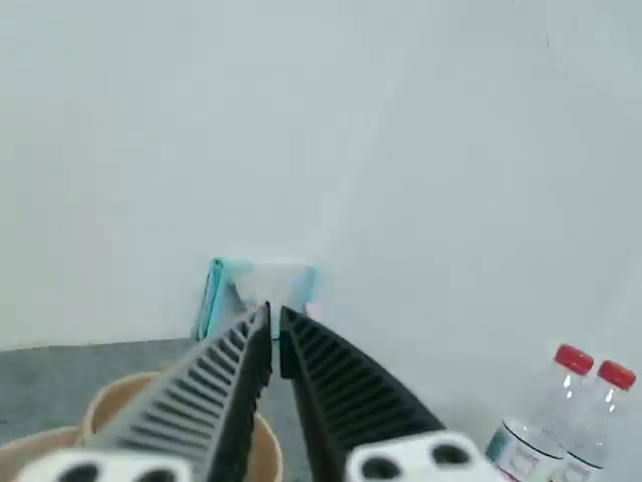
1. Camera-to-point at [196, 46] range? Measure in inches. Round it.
19 inches.
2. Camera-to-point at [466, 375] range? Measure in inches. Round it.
23 inches.
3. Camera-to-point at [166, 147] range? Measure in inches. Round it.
20 inches.
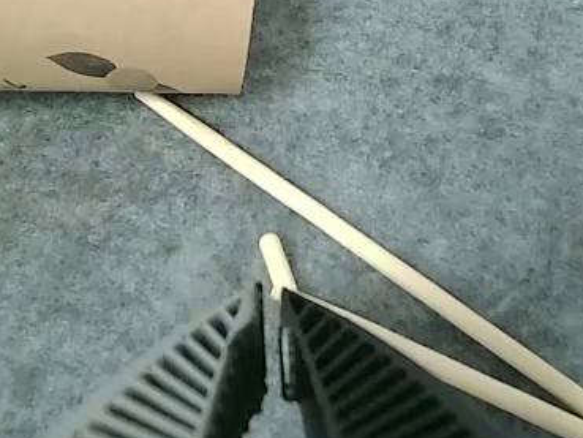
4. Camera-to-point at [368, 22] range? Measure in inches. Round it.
8 inches.
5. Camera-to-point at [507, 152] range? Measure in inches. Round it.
7 inches.
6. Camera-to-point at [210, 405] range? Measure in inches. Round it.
4 inches.
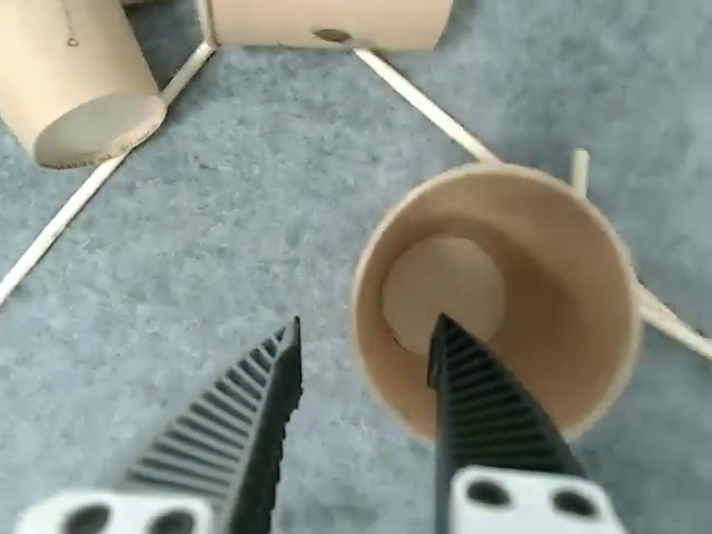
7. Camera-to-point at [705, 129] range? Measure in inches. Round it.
7 inches.
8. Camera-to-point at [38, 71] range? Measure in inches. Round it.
6 inches.
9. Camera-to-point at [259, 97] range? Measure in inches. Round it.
8 inches.
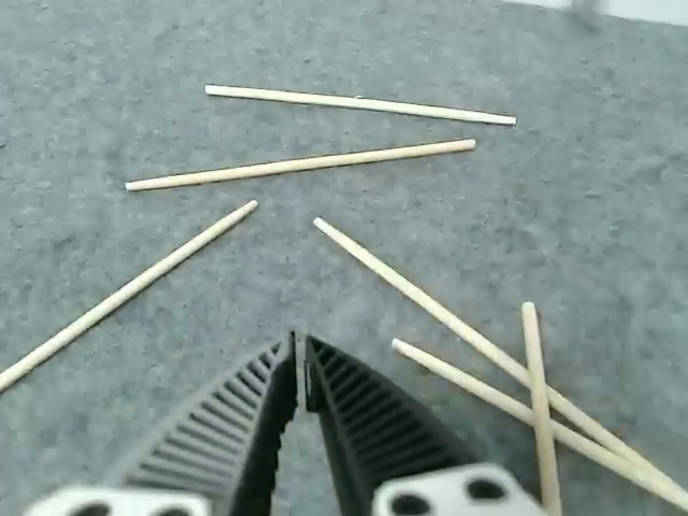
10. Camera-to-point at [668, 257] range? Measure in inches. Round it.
8 inches.
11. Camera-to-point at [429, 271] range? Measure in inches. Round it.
7 inches.
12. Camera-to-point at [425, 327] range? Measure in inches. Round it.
7 inches.
